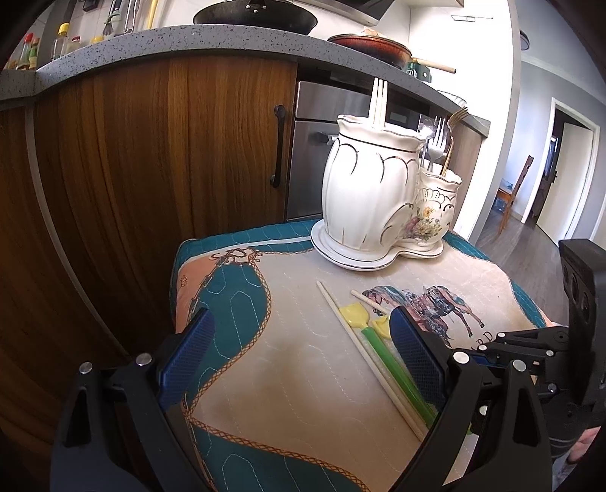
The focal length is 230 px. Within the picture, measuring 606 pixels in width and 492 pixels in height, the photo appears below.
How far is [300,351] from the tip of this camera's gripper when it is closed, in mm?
54

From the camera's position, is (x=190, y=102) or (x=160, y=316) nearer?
(x=190, y=102)

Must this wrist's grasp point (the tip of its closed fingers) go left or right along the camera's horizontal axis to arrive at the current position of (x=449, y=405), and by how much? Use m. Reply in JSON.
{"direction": "right", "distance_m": 0.042}

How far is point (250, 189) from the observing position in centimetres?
41.0

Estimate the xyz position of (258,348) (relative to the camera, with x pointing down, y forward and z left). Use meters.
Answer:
(0.075, 0.161, 0.031)

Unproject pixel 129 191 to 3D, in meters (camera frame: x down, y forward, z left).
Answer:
(-0.091, 0.293, 0.273)

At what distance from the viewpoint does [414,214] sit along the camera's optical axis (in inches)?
8.27

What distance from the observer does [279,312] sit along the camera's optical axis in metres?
0.192

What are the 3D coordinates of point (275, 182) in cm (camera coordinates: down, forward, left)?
(-12.1, 41.6, 4.4)

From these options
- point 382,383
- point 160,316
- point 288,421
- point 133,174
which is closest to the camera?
point 288,421

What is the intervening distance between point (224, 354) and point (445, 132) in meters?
0.349

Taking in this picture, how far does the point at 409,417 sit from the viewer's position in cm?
11.8

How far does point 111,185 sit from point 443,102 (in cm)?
82.1

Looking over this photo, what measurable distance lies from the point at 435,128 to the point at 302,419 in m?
0.350

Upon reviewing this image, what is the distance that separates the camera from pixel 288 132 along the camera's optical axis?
381 mm

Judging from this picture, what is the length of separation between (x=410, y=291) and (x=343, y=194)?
0.129 meters

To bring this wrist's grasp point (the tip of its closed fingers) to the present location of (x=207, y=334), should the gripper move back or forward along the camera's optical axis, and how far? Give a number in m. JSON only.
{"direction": "back", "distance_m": 0.031}

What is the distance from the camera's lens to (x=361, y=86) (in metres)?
0.498

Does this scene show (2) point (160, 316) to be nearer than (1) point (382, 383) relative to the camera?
No

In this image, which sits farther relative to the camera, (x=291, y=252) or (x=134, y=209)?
(x=134, y=209)

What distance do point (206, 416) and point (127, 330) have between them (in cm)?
47.4

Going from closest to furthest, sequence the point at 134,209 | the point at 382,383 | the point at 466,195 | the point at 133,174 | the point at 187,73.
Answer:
the point at 382,383, the point at 187,73, the point at 133,174, the point at 134,209, the point at 466,195

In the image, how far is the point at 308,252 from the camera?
0.865ft

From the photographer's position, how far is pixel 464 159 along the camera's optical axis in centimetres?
78.1

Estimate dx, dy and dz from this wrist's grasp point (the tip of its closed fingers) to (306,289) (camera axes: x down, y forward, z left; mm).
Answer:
(4, 87, -7)

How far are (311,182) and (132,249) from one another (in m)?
0.376

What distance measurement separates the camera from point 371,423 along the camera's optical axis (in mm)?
117
